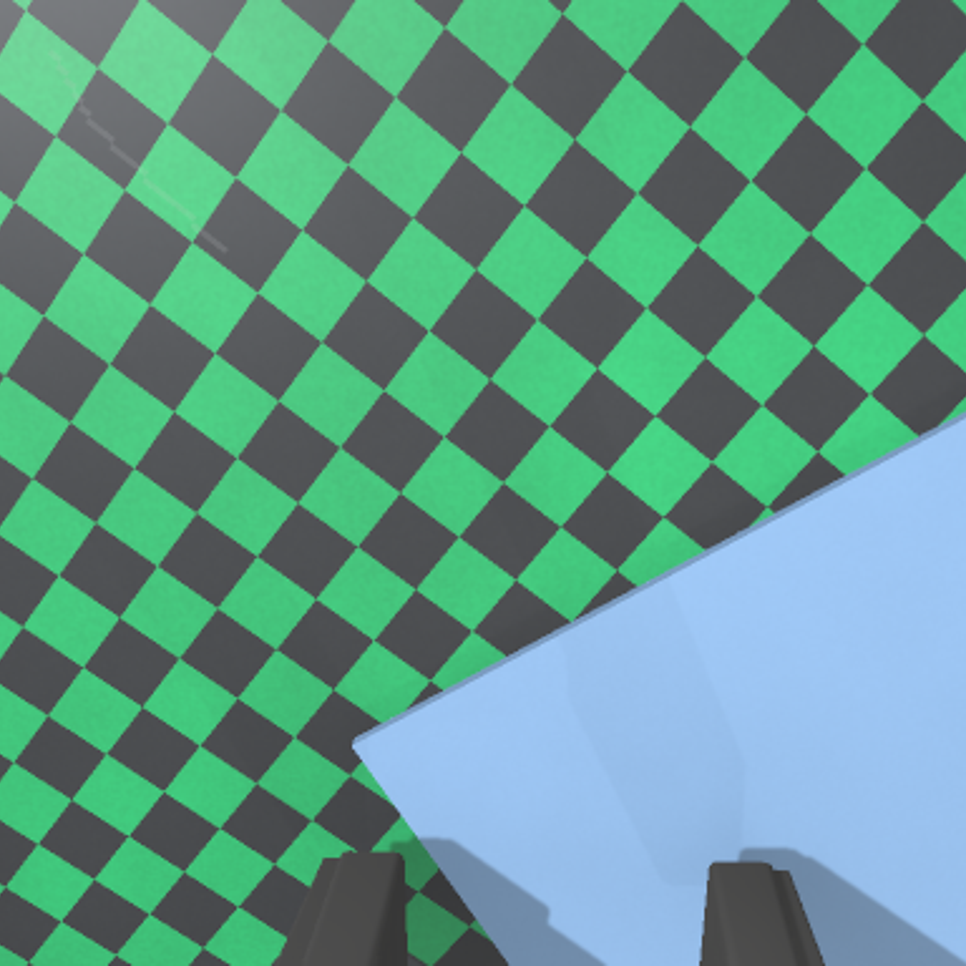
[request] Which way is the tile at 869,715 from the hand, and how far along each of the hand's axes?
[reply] The fingertips need to go 4 centimetres to the right, 3 centimetres up and 1 centimetre forward.
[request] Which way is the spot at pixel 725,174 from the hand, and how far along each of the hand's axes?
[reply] The fingertips need to go 2 centimetres to the right, 9 centimetres up and 1 centimetre forward.
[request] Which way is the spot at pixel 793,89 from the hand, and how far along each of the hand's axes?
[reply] The fingertips need to go 3 centimetres to the right, 10 centimetres up and 1 centimetre forward.
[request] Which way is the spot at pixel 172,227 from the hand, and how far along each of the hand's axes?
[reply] The fingertips need to go 4 centimetres to the left, 9 centimetres up and 1 centimetre forward.
